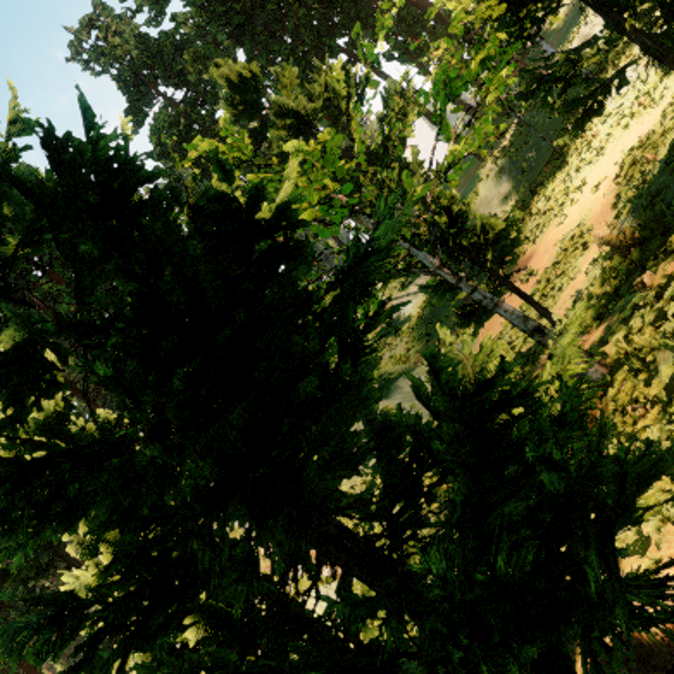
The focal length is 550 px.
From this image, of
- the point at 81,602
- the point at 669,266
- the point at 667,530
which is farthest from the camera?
the point at 669,266

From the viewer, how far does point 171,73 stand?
49.5m

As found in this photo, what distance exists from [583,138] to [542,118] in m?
6.90

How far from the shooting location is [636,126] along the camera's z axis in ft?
74.7

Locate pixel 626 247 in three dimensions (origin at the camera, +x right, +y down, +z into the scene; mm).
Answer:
(5572, -1688, 11730)

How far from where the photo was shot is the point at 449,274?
9291 mm

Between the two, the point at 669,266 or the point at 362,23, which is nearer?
the point at 669,266

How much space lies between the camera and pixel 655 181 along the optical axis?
1182 cm

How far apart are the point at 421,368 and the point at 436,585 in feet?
79.0

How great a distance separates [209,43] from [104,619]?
56.0 m

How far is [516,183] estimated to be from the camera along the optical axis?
103 feet

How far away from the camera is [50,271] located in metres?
27.1

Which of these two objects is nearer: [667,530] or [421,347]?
[667,530]

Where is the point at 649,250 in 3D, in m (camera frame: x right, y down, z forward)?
(5.66, -1.53, 11.10)

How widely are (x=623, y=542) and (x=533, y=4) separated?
7.70 metres

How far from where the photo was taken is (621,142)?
2324 centimetres

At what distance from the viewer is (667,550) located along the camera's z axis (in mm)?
5419

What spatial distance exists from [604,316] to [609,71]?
65.7 ft

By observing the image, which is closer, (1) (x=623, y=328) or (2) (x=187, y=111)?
(1) (x=623, y=328)

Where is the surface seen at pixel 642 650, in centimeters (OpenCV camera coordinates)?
(264, 277, 499)

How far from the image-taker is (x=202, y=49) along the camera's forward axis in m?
46.2

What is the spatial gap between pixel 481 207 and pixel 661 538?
95.9ft

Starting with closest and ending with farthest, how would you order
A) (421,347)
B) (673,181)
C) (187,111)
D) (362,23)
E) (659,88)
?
(673,181)
(659,88)
(421,347)
(362,23)
(187,111)
